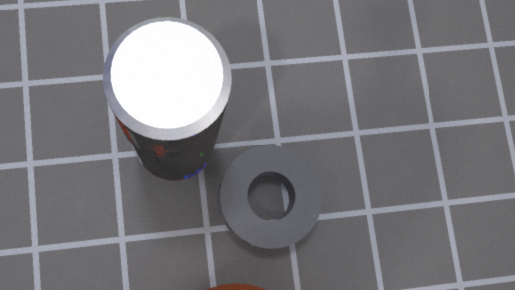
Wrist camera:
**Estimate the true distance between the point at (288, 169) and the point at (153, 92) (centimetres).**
about 14.1 centimetres

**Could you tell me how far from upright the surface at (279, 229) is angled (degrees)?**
about 90 degrees

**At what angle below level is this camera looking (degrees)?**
about 75 degrees

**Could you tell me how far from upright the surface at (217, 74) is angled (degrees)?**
about 88 degrees

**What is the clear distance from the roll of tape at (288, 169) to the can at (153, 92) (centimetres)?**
about 1.3 centimetres

